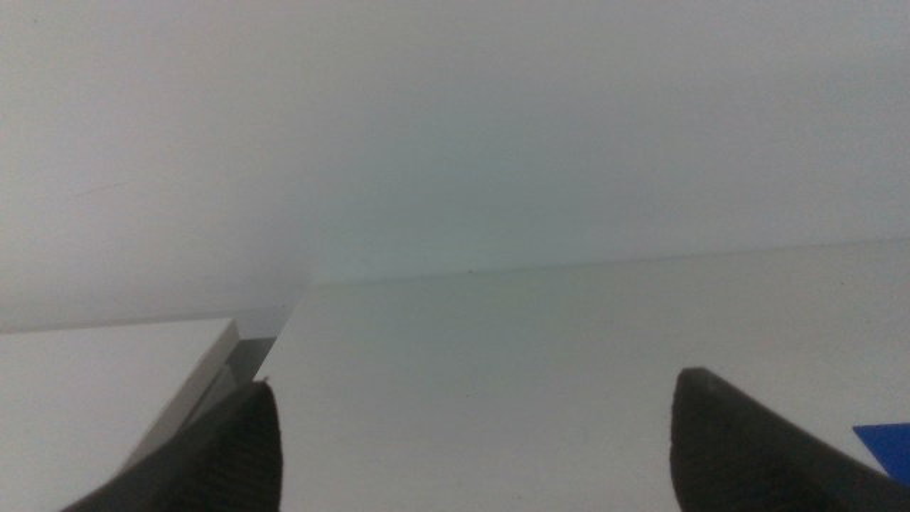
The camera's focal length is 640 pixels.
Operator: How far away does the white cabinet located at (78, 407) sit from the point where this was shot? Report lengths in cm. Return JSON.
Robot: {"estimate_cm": 50.4}
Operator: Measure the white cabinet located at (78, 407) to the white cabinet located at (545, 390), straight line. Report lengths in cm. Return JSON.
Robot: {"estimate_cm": 36.2}
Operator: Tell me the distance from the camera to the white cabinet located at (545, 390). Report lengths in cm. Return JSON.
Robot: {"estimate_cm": 46.4}
